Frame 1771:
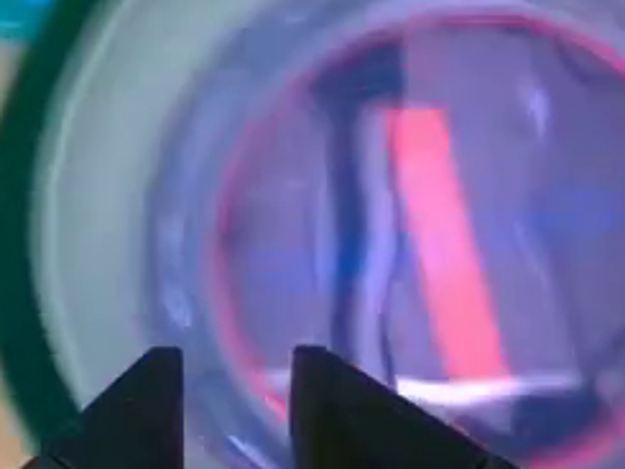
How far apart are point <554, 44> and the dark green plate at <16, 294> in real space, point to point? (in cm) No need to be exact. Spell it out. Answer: sixteen centimetres
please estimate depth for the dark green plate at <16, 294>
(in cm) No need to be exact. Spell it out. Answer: twenty-four centimetres
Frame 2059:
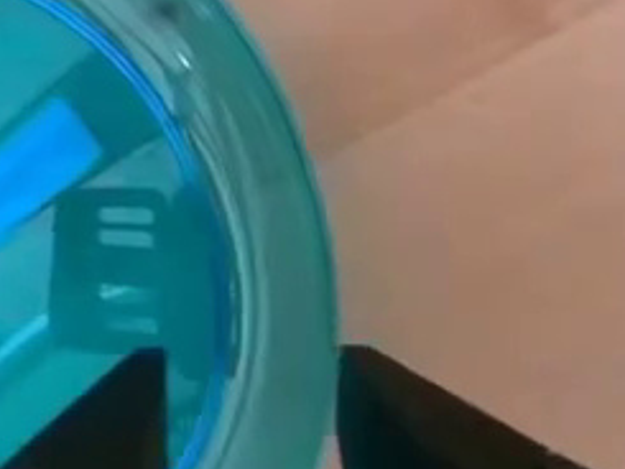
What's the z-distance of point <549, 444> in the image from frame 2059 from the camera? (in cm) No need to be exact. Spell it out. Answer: fourteen centimetres
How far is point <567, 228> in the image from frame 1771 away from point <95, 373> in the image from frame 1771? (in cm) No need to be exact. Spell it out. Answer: twelve centimetres
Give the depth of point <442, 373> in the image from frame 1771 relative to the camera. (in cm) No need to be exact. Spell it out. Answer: twenty-one centimetres
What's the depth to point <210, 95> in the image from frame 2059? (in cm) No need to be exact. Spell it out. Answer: thirteen centimetres
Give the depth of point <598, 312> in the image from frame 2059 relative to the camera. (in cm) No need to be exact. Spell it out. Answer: fourteen centimetres
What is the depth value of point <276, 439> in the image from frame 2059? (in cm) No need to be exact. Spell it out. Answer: fourteen centimetres
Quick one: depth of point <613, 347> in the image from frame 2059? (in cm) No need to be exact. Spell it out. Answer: fourteen centimetres
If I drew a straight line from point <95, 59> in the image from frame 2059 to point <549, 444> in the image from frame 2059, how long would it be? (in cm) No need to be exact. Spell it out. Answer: ten centimetres
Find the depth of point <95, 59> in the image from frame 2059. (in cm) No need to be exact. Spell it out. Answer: thirteen centimetres
